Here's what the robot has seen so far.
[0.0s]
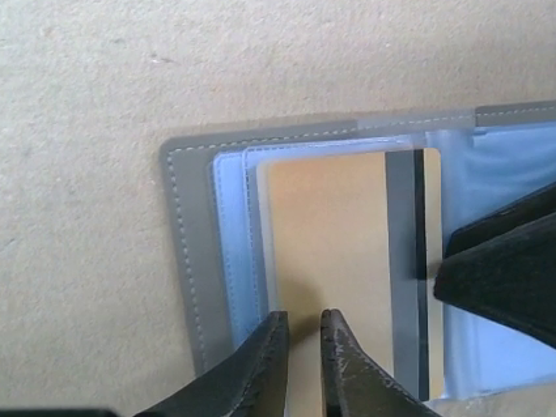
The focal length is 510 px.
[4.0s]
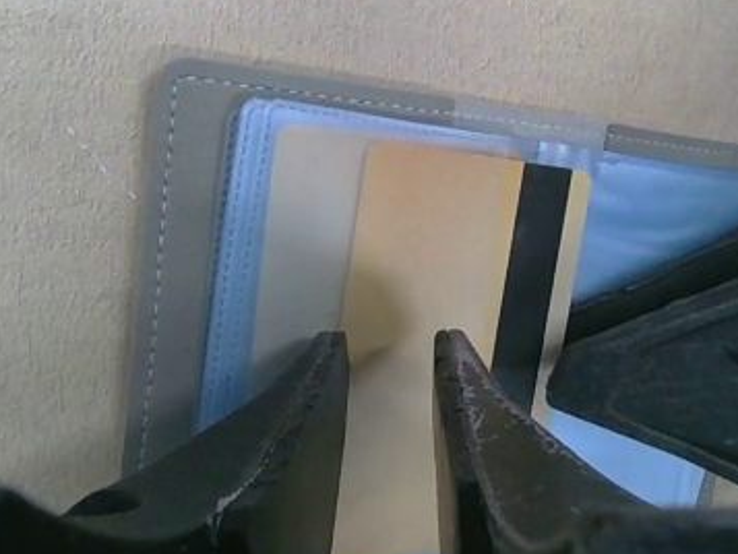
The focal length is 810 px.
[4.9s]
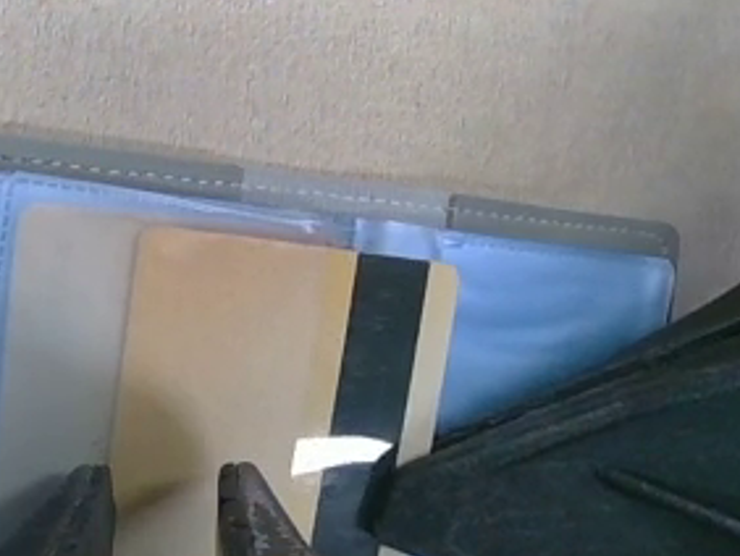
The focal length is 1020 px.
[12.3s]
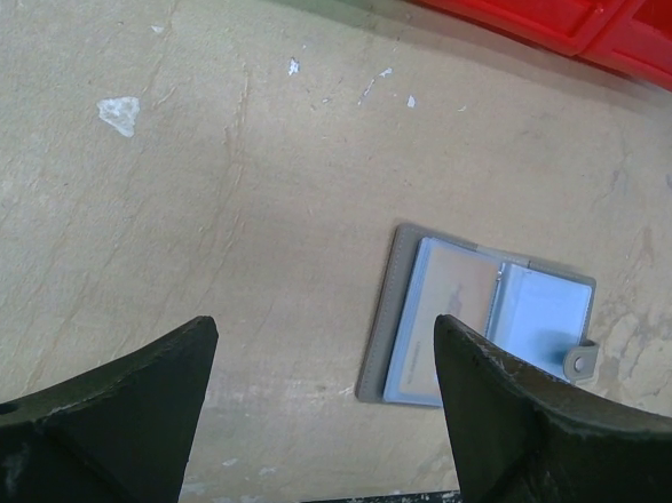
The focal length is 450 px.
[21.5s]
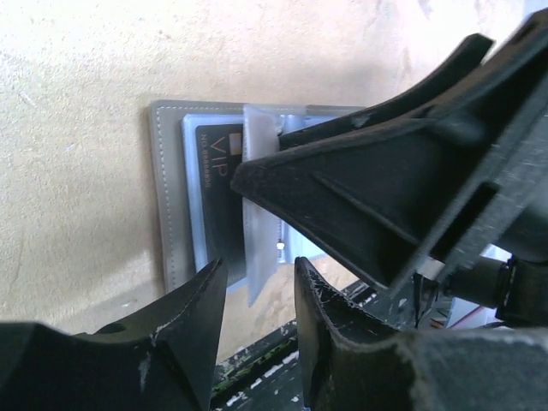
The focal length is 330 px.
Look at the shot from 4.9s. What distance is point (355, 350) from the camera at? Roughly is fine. The estimated depth of point (355, 350) from the camera is 172 mm.
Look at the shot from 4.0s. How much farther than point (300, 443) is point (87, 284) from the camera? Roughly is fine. From the viewpoint, point (87, 284) is farther than point (300, 443) by approximately 48 mm.
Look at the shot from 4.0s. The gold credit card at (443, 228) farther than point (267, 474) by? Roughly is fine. The depth offset of the gold credit card at (443, 228) relative to point (267, 474) is 76 mm.
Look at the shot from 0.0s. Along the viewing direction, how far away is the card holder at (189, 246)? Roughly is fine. The camera sees the card holder at (189, 246) at a depth of 152 mm.
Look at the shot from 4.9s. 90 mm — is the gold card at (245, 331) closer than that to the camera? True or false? false
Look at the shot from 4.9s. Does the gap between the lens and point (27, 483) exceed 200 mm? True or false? false
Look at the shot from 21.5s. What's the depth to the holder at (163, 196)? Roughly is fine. The estimated depth of the holder at (163, 196) from the camera is 160 mm.
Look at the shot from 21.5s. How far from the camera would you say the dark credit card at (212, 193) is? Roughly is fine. The dark credit card at (212, 193) has a depth from the camera of 170 mm.
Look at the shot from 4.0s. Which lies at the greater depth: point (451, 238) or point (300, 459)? Between point (451, 238) and point (300, 459), the greater distance from the camera belongs to point (451, 238).
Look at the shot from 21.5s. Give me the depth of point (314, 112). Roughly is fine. As far as I can tell, point (314, 112) is 224 mm from the camera.
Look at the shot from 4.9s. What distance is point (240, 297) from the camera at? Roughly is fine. The depth of point (240, 297) is 159 mm.
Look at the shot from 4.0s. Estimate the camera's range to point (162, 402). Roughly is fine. The camera sees point (162, 402) at a depth of 152 mm.
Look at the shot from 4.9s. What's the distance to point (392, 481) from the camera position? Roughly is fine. Relative to the camera, point (392, 481) sits at a depth of 174 mm.
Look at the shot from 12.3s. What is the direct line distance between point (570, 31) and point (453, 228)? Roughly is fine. Taking depth into account, point (570, 31) and point (453, 228) are 133 mm apart.
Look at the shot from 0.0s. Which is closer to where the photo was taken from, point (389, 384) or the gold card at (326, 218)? Of point (389, 384) and the gold card at (326, 218), the one in front from the camera's view is point (389, 384).
